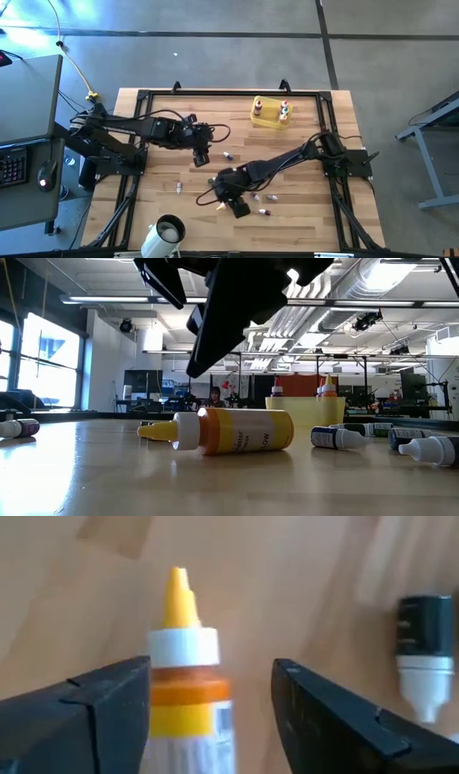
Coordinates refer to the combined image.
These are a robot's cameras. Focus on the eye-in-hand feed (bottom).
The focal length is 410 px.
<question>How deep is the yellow food coloring bottle @ [189, 716] relative to the fingertips, in the gripper's pointing direction? In cm, please.</question>
<answer>Around 2.0 cm to go.</answer>
<question>How far left or right of the fingertips is the yellow food coloring bottle @ [189, 716]? In cm, please.</question>
<answer>0.7 cm to the left, approximately.</answer>
<question>How should the TCP move vertically in its camera image, up or down, to point straight at the yellow food coloring bottle @ [189, 716]?</question>
<answer>Looks like down.</answer>
